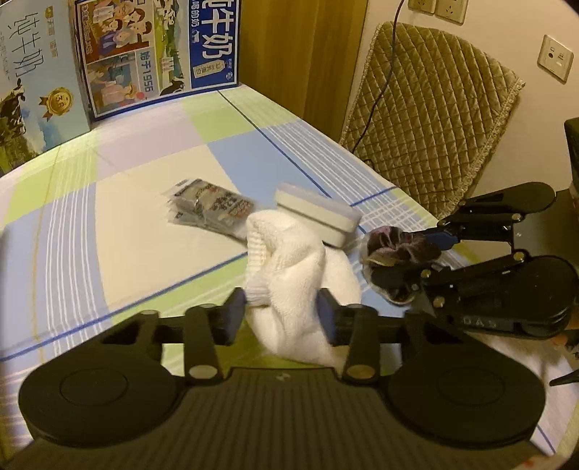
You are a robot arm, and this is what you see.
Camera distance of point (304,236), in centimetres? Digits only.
14.7
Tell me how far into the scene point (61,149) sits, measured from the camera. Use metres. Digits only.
0.302
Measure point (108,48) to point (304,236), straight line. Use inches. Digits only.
17.0
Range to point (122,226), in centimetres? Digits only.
21.8
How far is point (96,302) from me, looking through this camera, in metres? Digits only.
0.166
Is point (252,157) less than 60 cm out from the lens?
Yes.
